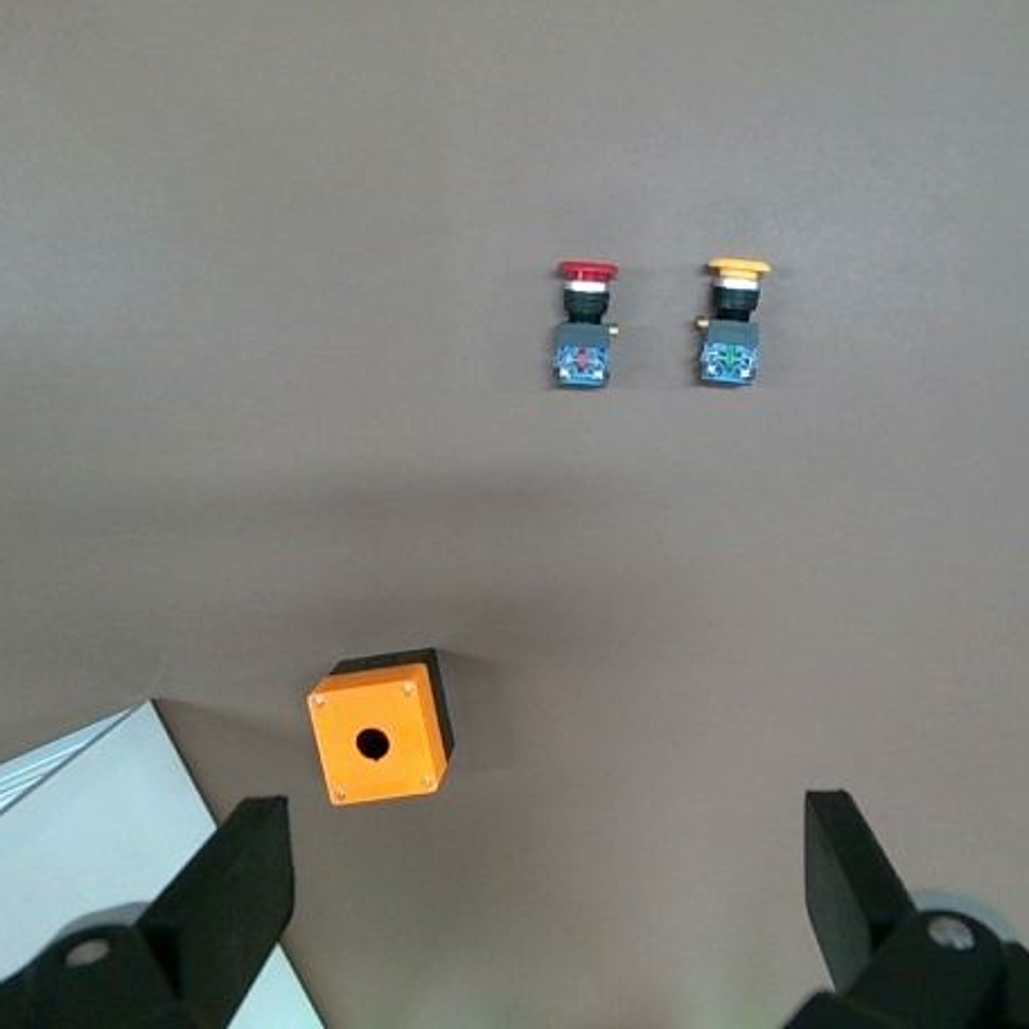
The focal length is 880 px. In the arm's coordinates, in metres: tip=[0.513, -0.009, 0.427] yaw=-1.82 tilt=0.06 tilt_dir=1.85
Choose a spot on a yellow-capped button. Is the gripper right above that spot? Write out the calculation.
Yellow-capped button: pixel (734, 317)
Going straight down, the gripper lands at: (615, 487)
Gap right in the picture ≈ 0.076 m
Gap up in the picture ≈ 0.110 m
Picture right, in the arm's axes = (cos(yaw), sin(yaw)) = (cos(-1.82), sin(-1.82)) = (-0.247, -0.969)
Picture up, in the arm's axes = (-sin(yaw), cos(yaw)) = (0.969, -0.247)
Move = gap right × picture right + gap up × picture up = 0.076 × (-0.247, -0.969) + 0.110 × (0.969, -0.247) = (0.088, -0.101) m
Target = tip + move = (0.513, -0.009) + (0.088, -0.101) = (0.601, -0.110) m
Length of the move = √(0.088² + (-0.101)²) = 0.134 m
Lined up (within 0.02 m)? 0.134 ≥ 0.02, so no
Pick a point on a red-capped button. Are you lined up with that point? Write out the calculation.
Red-capped button: pixel (583, 317)
Going straight down, the gripper lands at: (615, 487)
Gap right in the picture ≈ -0.018 m
Gap up in the picture ≈ 0.112 m
Picture right, in the arm's axes = (cos(yaw), sin(yaw)) = (cos(-1.82), sin(-1.82)) = (-0.247, -0.969)
Picture up, in the arm's axes = (-sin(yaw), cos(yaw)) = (0.969, -0.247)
Move = gap right × picture right + gap up × picture up = -0.018 × (-0.247, -0.969) + 0.112 × (0.969, -0.247) = (0.113, -0.010) m
Target = tip + move = (0.513, -0.009) + (0.113, -0.010) = (0.626, -0.019) m
Length of the move = √(0.113² + (-0.010)²) = 0.113 m
Lined up (within 0.02 m)? 0.113 ≥ 0.02, so no
